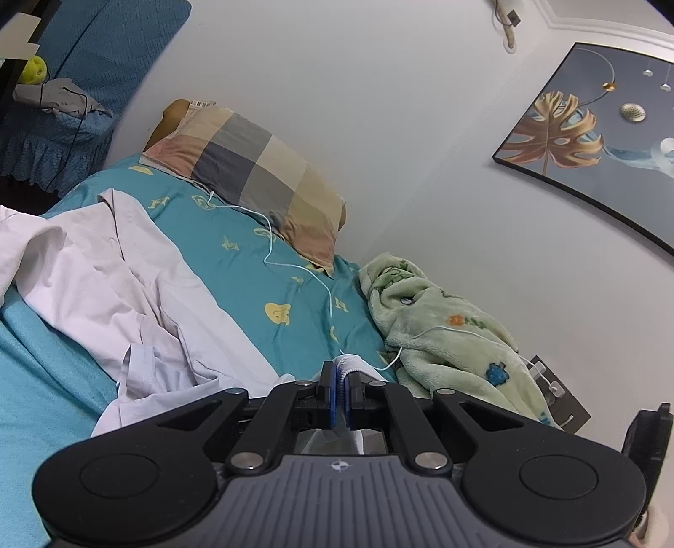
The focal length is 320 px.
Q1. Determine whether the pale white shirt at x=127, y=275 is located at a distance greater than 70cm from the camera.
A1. no

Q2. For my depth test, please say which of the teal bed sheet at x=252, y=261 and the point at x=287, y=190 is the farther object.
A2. the point at x=287, y=190

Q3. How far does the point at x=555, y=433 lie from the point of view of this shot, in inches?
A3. approx. 2.4in

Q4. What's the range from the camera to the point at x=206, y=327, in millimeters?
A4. approx. 334mm

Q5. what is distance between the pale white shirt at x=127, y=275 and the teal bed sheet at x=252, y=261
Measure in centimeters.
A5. approx. 36.5cm

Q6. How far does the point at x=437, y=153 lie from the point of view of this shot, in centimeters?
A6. approx. 141.5cm

